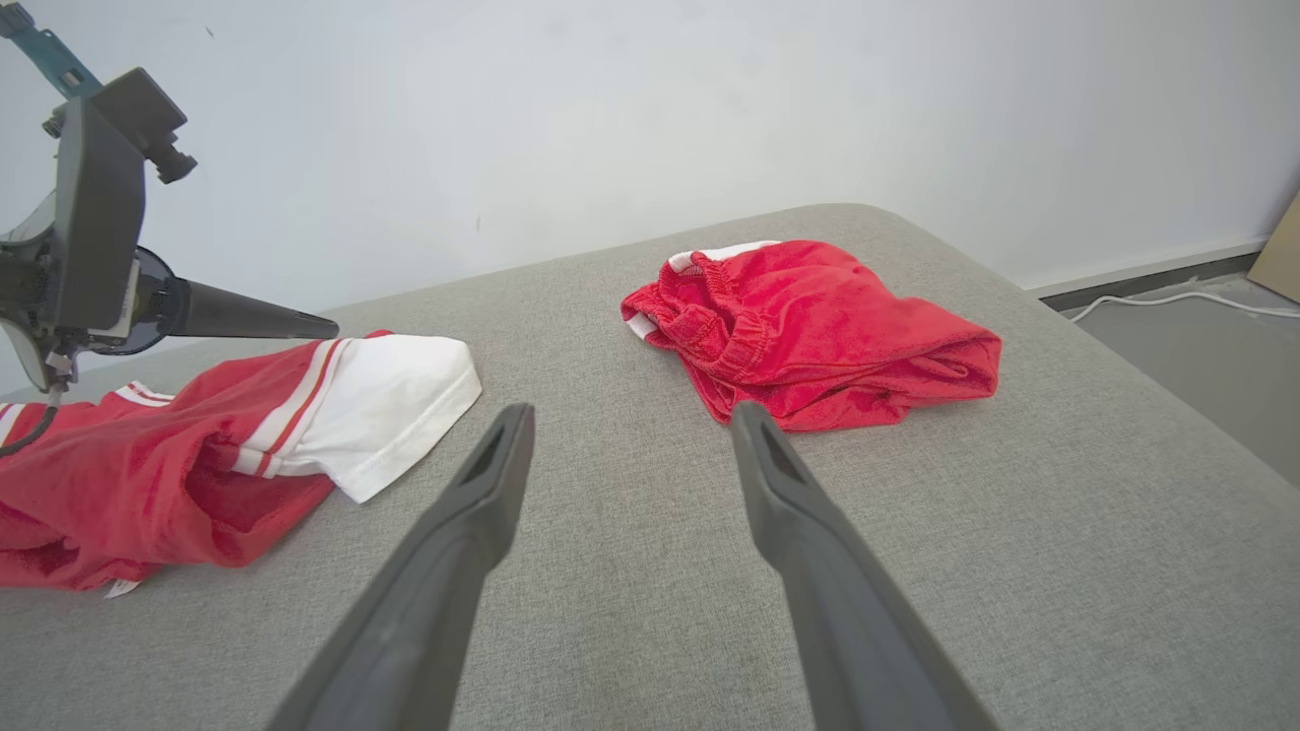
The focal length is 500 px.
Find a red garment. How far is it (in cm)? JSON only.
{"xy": [792, 336], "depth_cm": 25.5}
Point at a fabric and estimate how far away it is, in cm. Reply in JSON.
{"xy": [1077, 526], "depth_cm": 21.3}
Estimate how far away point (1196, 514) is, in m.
0.214
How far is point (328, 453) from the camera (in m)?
0.251
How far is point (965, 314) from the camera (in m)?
0.336
